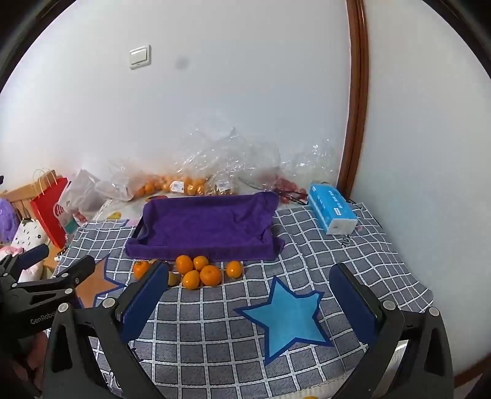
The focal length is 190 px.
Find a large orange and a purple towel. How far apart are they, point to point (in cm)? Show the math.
Large orange: pixel (210, 275), depth ≈ 33.1 cm
Purple towel: pixel (227, 227), depth ≈ 47.5 cm
Difference in the image plane ≈ 7.7 cm
Depth difference = 47.5 − 33.1 = 14.4 cm
Straight-line distance = √(difference in the image plane² + depth difference²) = √(7.7² + 14.4²) = 16.3 cm
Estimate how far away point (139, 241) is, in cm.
39.9
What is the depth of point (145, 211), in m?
0.477
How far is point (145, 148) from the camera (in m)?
0.620
